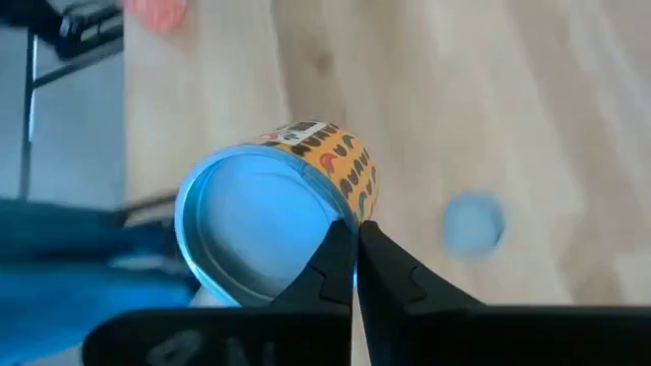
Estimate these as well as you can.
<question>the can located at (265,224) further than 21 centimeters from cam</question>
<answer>no</answer>
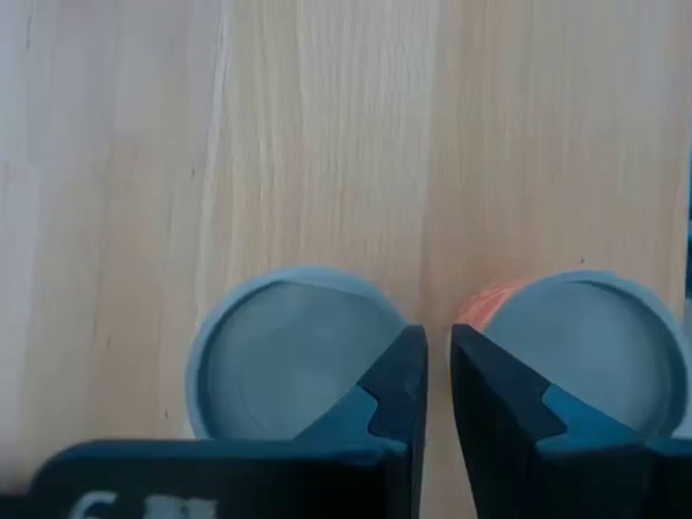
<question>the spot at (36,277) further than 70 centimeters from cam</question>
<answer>no</answer>
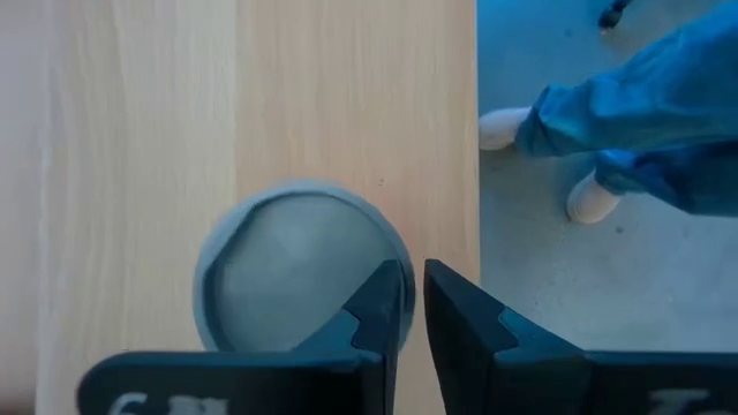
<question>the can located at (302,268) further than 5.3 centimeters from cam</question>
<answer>yes</answer>
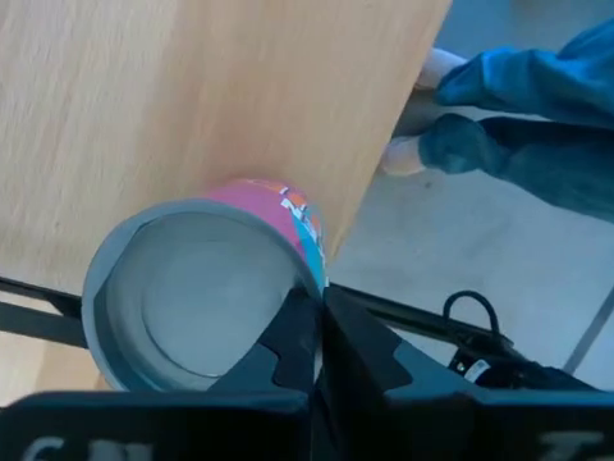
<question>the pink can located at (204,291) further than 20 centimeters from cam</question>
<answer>no</answer>
